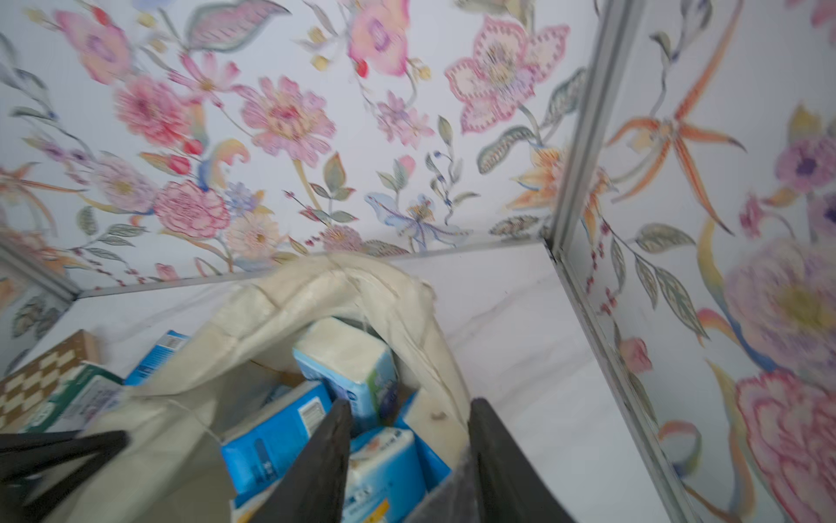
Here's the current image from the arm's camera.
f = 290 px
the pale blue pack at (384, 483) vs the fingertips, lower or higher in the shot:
lower
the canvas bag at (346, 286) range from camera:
0.283m
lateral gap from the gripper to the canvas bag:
0.062m left
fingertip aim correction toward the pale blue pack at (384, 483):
0.020m left, 0.168m down
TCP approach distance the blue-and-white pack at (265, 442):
0.093m
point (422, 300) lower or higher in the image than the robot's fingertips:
higher
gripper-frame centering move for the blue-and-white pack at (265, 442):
0.124m left, 0.162m down
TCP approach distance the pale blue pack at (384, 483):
0.067m
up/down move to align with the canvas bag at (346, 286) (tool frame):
0.067m down
